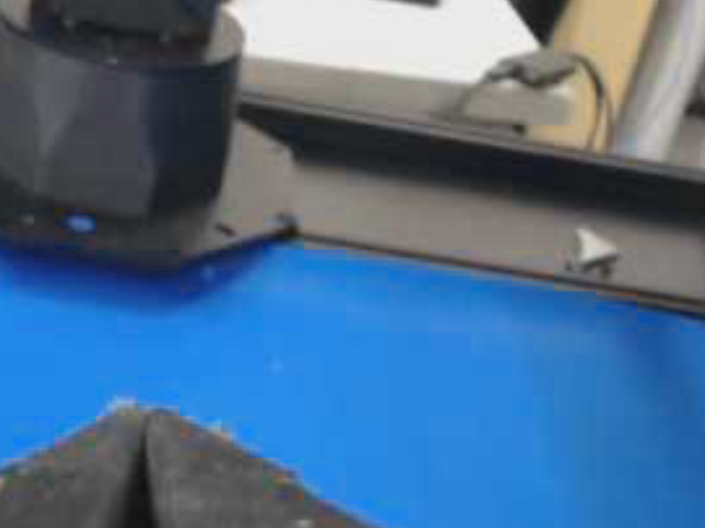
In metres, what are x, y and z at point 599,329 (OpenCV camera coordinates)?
(0.125, 0.034, 0.881)

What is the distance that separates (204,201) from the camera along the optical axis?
2.785 ft

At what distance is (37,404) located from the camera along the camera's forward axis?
689 millimetres

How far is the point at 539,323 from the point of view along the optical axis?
2.845 ft

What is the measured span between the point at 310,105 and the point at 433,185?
0.09 metres

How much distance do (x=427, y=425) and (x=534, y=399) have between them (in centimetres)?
6.7

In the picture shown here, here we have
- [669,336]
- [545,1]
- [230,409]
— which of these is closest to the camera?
[230,409]

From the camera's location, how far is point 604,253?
37.41 inches

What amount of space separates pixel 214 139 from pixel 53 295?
11.7 cm

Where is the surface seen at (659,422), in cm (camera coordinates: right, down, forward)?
(14.2, 7.4, 80.4)

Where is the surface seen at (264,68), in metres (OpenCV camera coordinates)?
(-0.060, -0.132, 1.157)

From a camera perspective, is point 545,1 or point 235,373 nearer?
point 235,373

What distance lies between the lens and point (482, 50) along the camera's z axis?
1.26 meters

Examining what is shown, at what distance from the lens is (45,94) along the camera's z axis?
2.568 feet

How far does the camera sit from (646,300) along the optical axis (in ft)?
3.04

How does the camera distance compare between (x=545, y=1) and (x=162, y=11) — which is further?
(x=545, y=1)

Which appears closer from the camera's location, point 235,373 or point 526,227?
point 235,373

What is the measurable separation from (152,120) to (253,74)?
1.226ft

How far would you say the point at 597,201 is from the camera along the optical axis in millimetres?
1036

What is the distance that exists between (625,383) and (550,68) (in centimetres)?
43.2

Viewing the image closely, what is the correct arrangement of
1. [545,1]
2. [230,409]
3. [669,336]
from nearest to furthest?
[230,409]
[669,336]
[545,1]

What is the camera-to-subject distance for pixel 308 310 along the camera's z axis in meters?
0.82

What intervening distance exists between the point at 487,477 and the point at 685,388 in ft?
0.53
